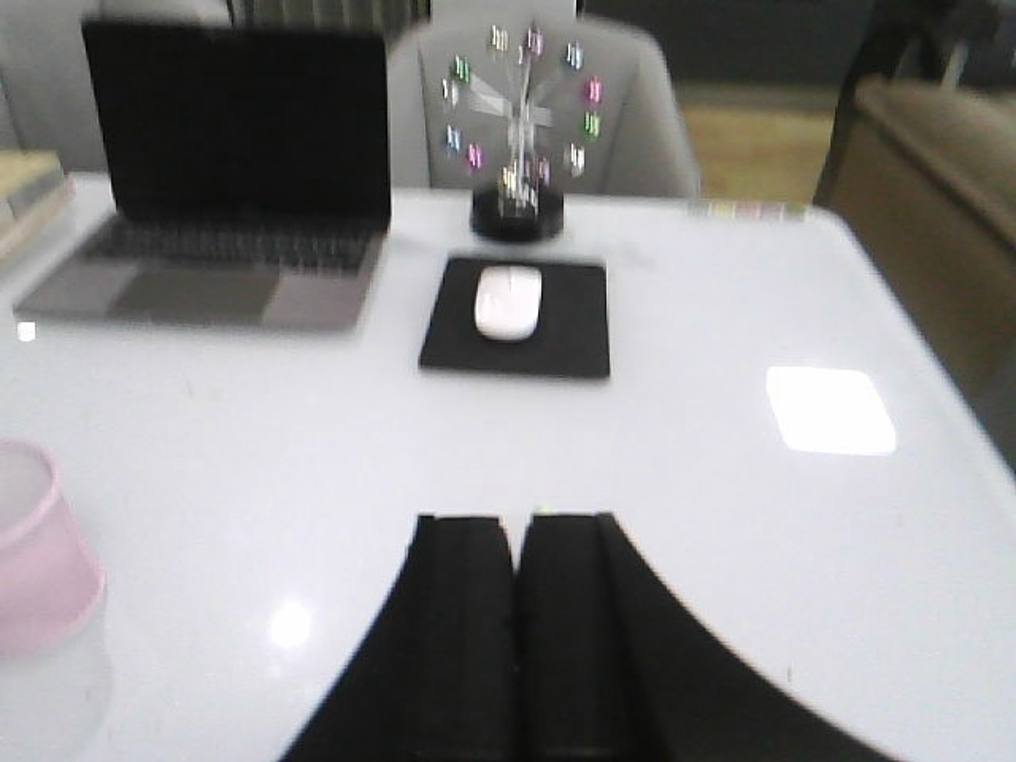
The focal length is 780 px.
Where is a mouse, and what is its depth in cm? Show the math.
Location: (510, 289)
Edge pixels: (475, 303), (540, 303)
Span in pixels = 540 − 475 = 65 px
True span ≈ 5.8 cm
Distance from the camera = focal length × true span ÷ span in pixels = 780 × 5.8 ÷ 65 = 69.6 cm
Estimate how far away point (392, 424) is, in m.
0.604
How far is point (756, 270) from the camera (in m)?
0.800
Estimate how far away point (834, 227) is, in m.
0.878
